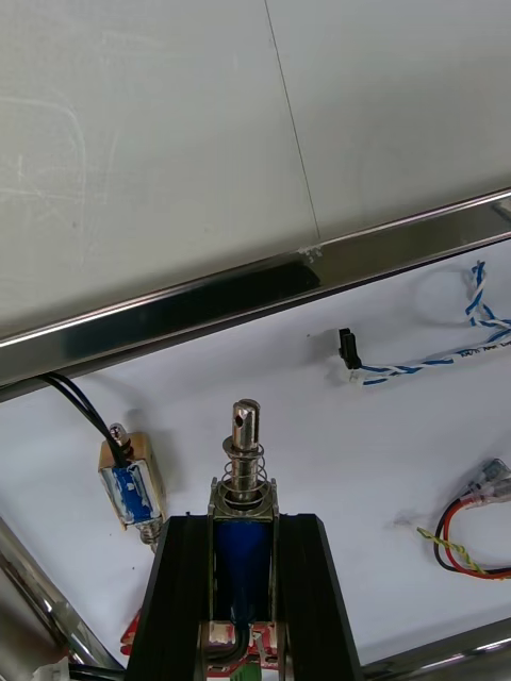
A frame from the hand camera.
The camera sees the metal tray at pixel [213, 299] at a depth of 0.10 m.
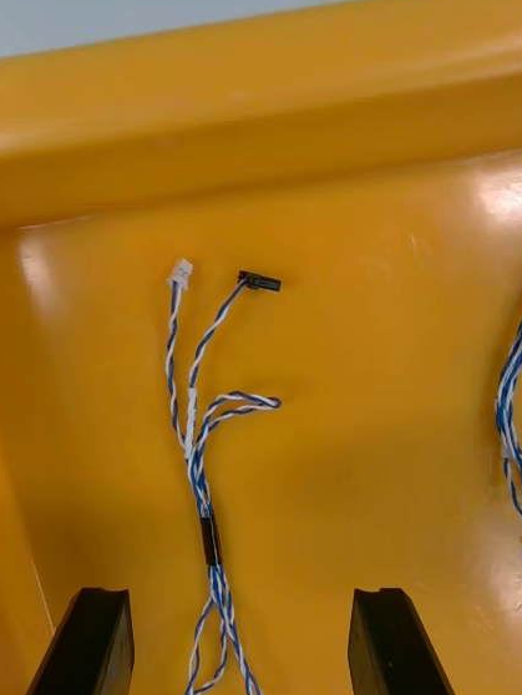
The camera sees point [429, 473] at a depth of 0.16 m.
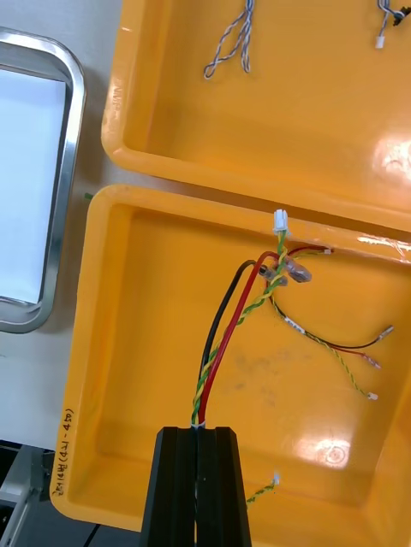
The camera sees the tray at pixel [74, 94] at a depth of 0.27 m.
